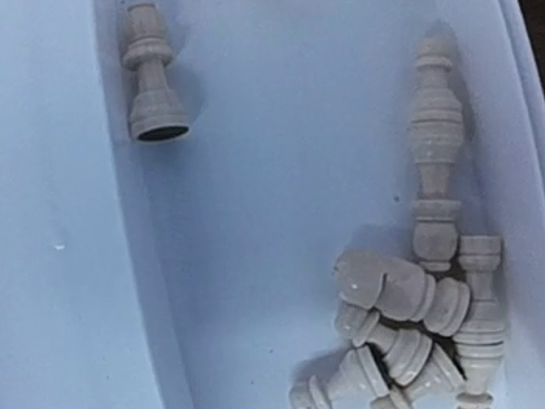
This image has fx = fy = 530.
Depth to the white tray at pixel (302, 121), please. 15.4 cm
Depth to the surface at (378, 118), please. 15.4 cm
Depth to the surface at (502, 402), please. 15.1 cm
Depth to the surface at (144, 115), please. 13.8 cm
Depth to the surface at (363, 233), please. 15.3 cm
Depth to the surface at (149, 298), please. 15.0 cm
